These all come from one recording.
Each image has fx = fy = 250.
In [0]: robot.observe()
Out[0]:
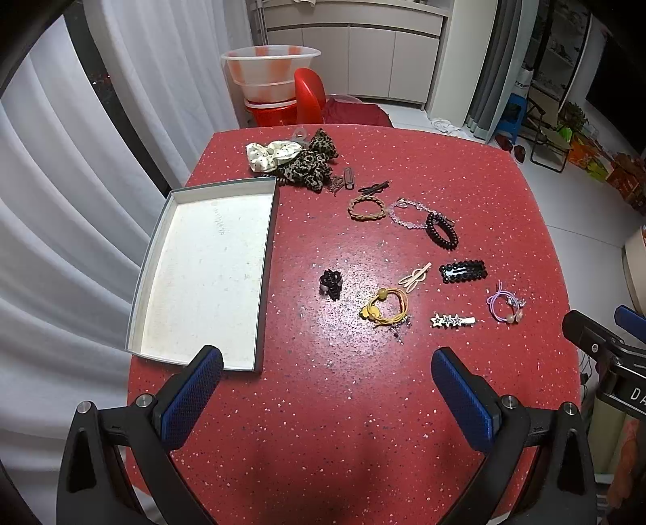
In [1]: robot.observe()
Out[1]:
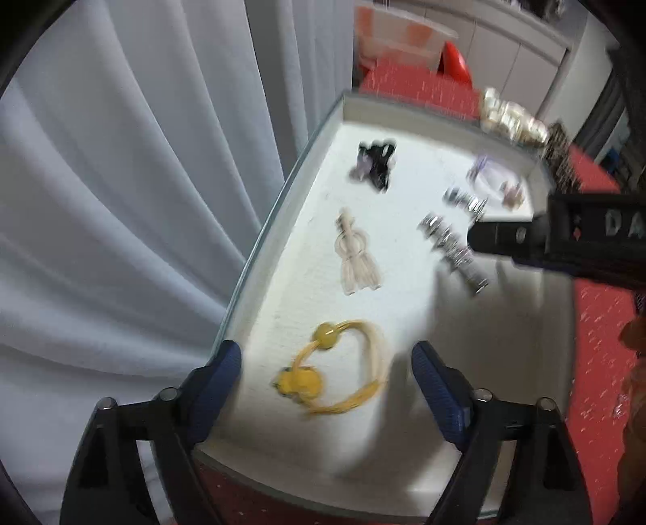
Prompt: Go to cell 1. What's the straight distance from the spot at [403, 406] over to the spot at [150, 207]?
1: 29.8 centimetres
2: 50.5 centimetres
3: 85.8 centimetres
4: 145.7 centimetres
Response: 1

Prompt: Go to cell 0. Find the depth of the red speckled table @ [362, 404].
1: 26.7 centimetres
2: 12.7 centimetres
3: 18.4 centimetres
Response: 1

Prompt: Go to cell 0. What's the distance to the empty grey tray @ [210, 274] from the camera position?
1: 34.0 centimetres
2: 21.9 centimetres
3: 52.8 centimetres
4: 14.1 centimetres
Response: 1

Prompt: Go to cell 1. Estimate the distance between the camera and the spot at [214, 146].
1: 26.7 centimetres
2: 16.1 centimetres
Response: 1

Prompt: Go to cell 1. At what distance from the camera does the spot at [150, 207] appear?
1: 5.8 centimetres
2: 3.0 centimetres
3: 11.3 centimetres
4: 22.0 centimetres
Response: 4

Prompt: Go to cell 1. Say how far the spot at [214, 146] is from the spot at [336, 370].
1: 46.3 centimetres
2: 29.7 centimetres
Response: 2

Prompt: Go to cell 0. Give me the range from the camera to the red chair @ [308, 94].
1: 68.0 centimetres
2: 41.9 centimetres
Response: 1

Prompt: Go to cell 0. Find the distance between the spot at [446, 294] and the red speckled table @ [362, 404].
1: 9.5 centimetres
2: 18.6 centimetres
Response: 2

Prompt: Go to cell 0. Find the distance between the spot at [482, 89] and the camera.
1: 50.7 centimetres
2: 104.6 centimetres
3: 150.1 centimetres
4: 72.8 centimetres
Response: 2

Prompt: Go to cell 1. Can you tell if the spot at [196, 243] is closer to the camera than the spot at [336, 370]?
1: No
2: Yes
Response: 1

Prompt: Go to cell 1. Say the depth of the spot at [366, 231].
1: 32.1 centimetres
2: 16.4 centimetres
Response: 2

